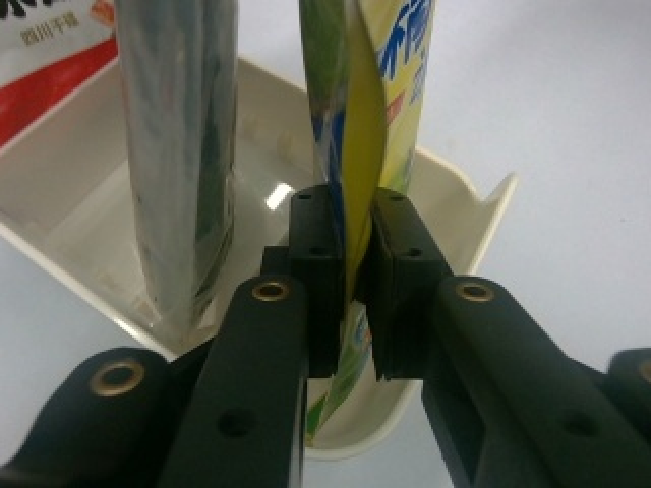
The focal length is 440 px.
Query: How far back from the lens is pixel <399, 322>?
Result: Approximately 8.4 cm.
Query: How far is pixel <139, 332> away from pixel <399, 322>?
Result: That's roughly 8.1 cm.
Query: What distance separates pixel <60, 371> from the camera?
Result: About 20.6 cm.
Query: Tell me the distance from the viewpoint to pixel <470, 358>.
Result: Approximately 6.4 cm.
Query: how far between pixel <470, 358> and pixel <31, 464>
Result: I'd say 5.6 cm.
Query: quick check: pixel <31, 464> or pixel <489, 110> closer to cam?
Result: Pixel <31, 464> is closer.
